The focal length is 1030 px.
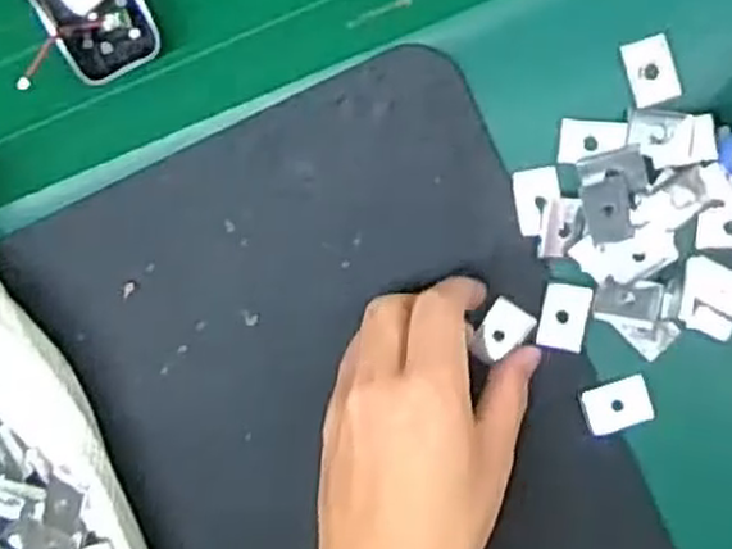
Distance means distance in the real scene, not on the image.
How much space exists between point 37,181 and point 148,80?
7.3cm

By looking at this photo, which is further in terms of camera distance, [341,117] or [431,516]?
[341,117]

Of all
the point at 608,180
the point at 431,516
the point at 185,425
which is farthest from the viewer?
the point at 185,425

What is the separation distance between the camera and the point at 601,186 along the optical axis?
0.440 m

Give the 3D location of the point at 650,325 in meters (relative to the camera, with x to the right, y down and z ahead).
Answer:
(0.124, 0.022, 0.443)

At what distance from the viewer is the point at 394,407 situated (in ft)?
1.279

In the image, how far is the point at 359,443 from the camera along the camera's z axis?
39.4cm

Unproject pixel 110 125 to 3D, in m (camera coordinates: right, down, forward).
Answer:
(-0.125, -0.073, 0.508)

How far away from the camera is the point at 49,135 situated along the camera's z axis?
0.498 metres

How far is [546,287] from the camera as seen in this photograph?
0.448 m

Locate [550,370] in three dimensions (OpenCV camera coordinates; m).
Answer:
(0.082, 0.042, 0.453)

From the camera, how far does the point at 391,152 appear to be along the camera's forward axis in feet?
1.502

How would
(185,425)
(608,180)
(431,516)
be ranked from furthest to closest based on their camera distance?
(185,425) > (608,180) > (431,516)

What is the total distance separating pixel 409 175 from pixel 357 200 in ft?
0.087

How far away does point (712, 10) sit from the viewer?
0.437 metres

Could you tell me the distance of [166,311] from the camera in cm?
48.3

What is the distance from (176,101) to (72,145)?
0.179 ft

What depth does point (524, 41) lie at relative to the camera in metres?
0.458

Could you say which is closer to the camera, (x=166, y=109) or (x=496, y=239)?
(x=496, y=239)

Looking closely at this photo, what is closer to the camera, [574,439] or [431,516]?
[431,516]

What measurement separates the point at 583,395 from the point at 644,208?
0.280ft

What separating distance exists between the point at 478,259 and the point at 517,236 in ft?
0.065

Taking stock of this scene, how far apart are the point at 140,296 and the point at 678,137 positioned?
25.3 centimetres
